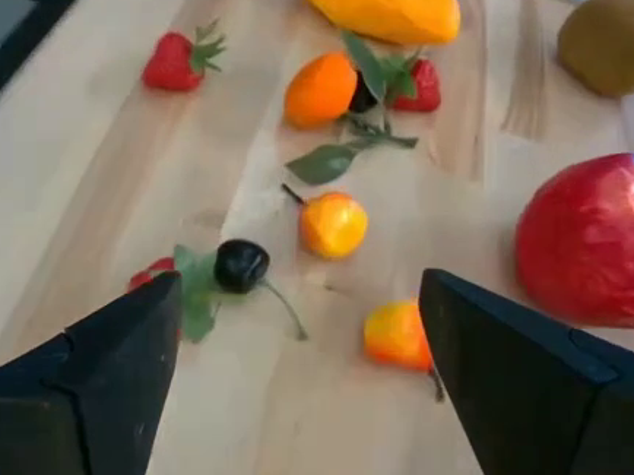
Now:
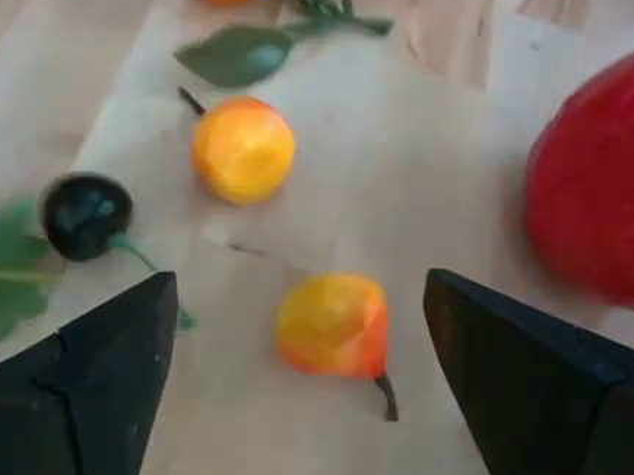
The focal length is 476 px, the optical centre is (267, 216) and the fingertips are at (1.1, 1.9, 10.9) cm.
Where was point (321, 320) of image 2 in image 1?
[391, 333]
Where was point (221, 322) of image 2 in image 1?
[324, 336]
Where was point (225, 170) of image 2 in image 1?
[329, 237]
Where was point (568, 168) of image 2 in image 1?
[540, 234]
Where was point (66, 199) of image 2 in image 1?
[231, 254]
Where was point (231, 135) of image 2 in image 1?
[333, 215]
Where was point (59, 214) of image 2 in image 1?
[227, 263]
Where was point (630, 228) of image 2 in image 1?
[577, 271]
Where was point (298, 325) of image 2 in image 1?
[377, 336]
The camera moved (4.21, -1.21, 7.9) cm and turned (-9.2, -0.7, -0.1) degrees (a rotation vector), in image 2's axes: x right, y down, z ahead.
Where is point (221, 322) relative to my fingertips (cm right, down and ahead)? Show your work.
Match in image 1: (324, 336)
Lens distortion: small
Without the rotation = (324, 336) rotated by (9.2, 0.7, 0.1) degrees = (328, 257)
Parallax in x = 328 - 221 = 107 px
Pixels from centre = 328 - 267 = 61 px
Depth = (focal length · move right - pixels from centre · move ahead) / parallax = (476 · 4.21 - 61 · 7.9) / 107 = (2003.96 - 481.9) / 107 = 1522.06 / 107 = 14.2 cm
Right of the camera = (x - centre x) · depth / focal length = (221 - 267) · 14.2 / 476 = -1.4 cm
Down from the camera = (y - centre y) · depth / focal length = (322 - 216) · 14.2 / 476 = 3.2 cm
From the fingertips = (right, down, depth) - fingertips = (-1.4, 3.2, 14.2) - (1.1, 1.9, 10.9) = (-2.5, 1.3, 3.3) cm
Between the fingers? no
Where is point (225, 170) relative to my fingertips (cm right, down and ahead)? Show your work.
Match in image 1: (329, 237)
Lens distortion: small
Without the rotation = (329, 237) rotated by (9.2, 0.7, 0.1) degrees = (335, 160)
Parallax in x = 335 - 225 = 110 px
Pixels from centre = 335 - 267 = 68 px
Depth = (focal length · move right - pixels from centre · move ahead) / parallax = (476 · 4.21 - 68 · 7.9) / 110 = (2003.96 - 537.2) / 110 = 1466.76 / 110 = 13.3 cm
Right of the camera = (x - centre x) · depth / focal length = (225 - 267) · 13.3 / 476 = -1.2 cm
Down from the camera = (y - centre y) · depth / focal length = (170 - 216) · 13.3 / 476 = -1.3 cm
From the fingertips = (right, down, depth) - fingertips = (-1.2, -1.3, 13.3) - (1.1, 1.9, 10.9) = (-2.3, -3.2, 2.4) cm
Between the fingers? no
